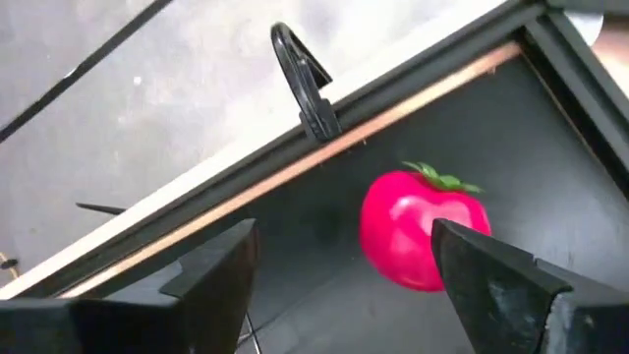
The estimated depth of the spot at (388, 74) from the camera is 22.8 centimetres.
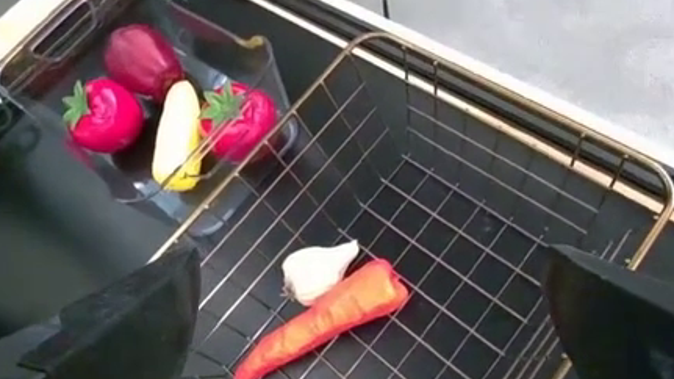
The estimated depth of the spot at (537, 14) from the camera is 152.6 centimetres.
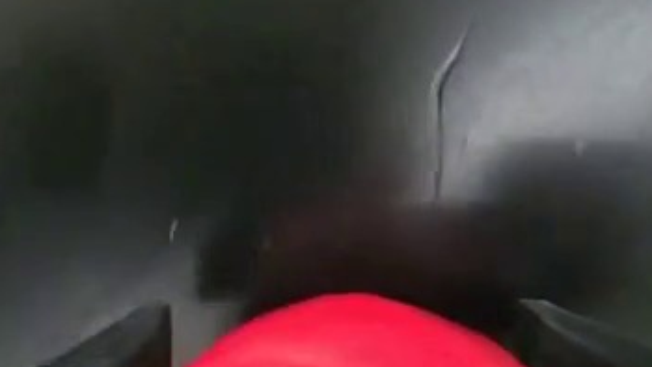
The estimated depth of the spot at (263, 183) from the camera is 11.9 centimetres.
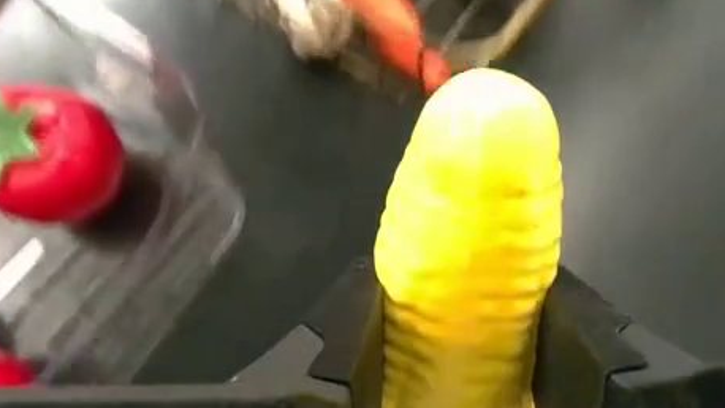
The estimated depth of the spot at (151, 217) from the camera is 30.4 centimetres.
